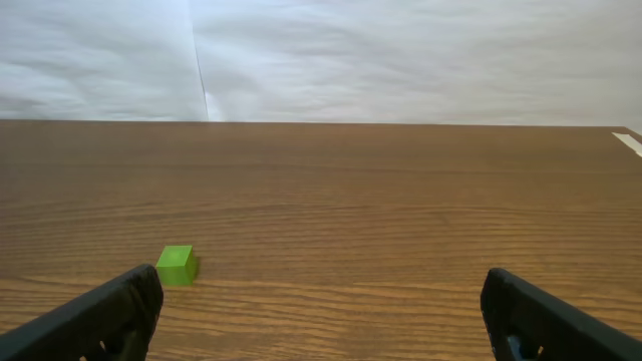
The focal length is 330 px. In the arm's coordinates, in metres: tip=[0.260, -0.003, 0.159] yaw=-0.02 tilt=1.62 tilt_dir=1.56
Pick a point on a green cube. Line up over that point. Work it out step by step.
Green cube: pixel (177, 265)
Where the gripper would land: below the picture
Gap right in the picture ≈ -0.140 m
Gap up in the picture ≈ 0.132 m
Picture right, in the arm's axes = (cos(yaw), sin(yaw)) = (cos(-0.02), sin(-0.02)) = (1.000, -0.020)
Picture up, in the arm's axes = (-sin(yaw), cos(yaw)) = (0.020, 1.000)
Move = gap right × picture right + gap up × picture up = -0.140 × (1.000, -0.020) + 0.132 × (0.020, 1.000) = (-0.137, 0.135) m
New position = tip + move = (0.260, -0.003) + (-0.137, 0.135) = (0.123, 0.132) m
Length of the move = √((-0.137)² + 0.135²) = 0.192 m
Lined up before the move (within 0.02 m)? 0.192 ≥ 0.02, so no
